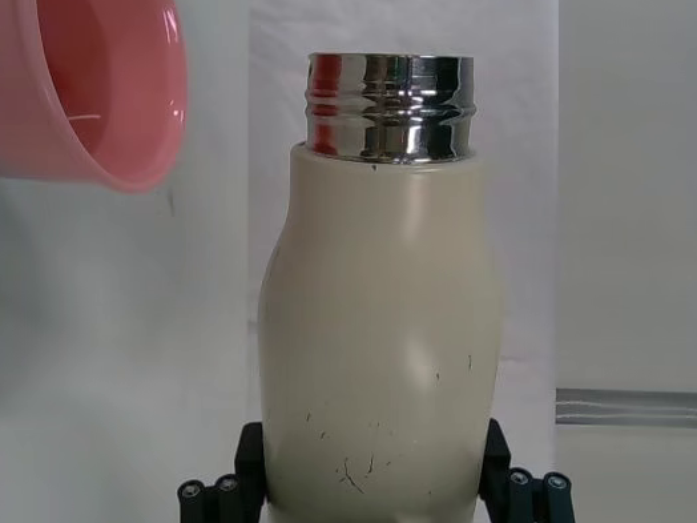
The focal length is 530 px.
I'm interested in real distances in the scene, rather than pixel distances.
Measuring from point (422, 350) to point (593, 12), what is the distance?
79.9 cm

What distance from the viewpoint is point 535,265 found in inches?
21.00

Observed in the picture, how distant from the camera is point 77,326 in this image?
24.0 cm

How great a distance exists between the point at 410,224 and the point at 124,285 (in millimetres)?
215

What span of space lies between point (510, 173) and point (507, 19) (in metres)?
0.159

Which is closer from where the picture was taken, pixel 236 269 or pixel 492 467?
pixel 492 467

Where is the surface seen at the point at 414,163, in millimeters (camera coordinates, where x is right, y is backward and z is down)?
(14, -113, -21)

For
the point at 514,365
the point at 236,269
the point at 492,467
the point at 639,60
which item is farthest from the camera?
the point at 639,60

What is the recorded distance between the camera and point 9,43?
9.7 centimetres

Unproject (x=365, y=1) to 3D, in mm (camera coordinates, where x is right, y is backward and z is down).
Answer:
(17, -552, -273)

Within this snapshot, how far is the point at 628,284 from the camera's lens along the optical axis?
75.4 centimetres

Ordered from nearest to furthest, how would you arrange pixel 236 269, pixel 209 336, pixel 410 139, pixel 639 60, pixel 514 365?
1. pixel 410 139
2. pixel 209 336
3. pixel 236 269
4. pixel 514 365
5. pixel 639 60

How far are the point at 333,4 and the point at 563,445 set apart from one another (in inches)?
26.20

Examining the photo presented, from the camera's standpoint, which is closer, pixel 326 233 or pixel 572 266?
pixel 326 233

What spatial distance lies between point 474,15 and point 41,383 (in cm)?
51.4

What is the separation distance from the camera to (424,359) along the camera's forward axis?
0.122m

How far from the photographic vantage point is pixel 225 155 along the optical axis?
43.7cm

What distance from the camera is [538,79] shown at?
1.752 feet

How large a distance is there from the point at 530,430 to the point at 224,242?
14.15 inches

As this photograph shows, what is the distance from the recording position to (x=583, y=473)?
0.756 metres

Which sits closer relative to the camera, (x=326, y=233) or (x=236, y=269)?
(x=326, y=233)

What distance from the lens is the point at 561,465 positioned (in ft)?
2.486

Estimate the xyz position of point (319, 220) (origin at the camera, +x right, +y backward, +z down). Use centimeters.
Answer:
(-0.7, -12.0, -0.9)
